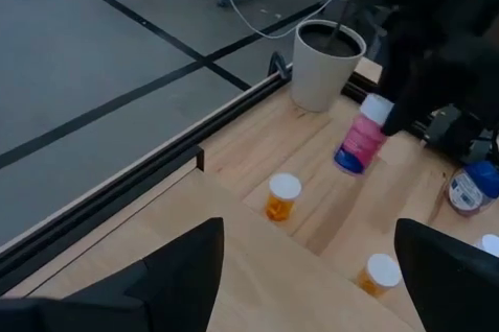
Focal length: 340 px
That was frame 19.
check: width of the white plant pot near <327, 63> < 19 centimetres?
yes
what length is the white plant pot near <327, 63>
17.3 centimetres
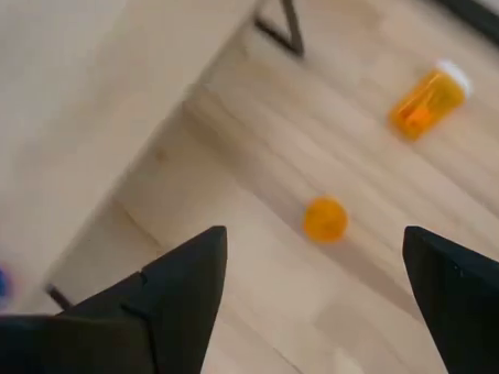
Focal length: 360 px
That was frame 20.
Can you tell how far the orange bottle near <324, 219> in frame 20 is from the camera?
31.3 centimetres
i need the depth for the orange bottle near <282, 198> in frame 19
47.0 centimetres
